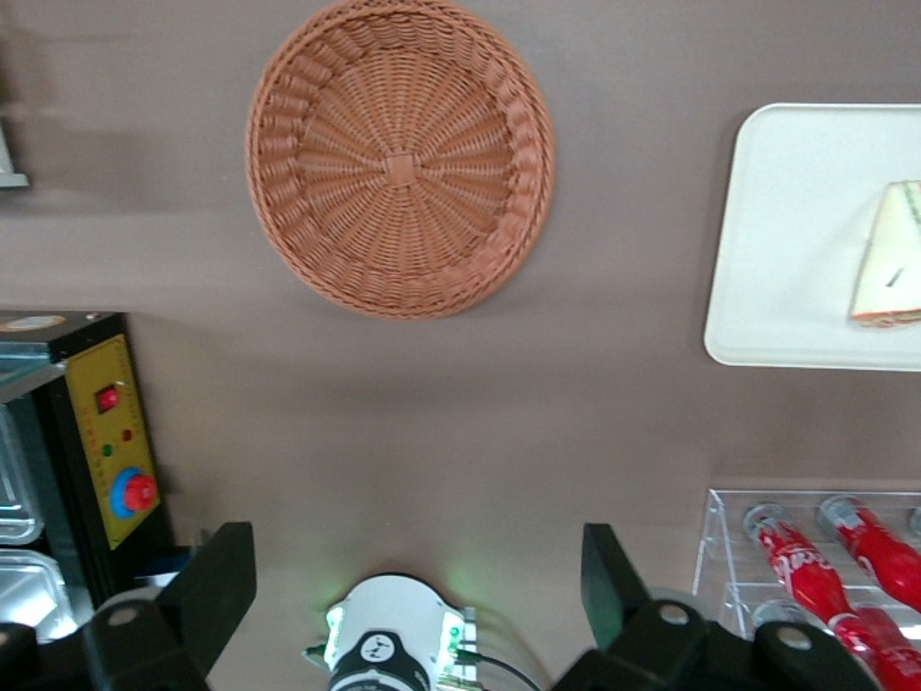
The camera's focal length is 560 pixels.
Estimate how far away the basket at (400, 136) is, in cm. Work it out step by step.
Real span: about 29.0 cm
Edges: (248, 159), (553, 159)
Span in the image = 553 - 248 = 305 px
Depth = focal length * real span / span in the image = 560 * 29.0 / 305 = 53.2 cm
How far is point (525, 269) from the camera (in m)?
0.60
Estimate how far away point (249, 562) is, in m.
0.15
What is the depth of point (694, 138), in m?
0.55
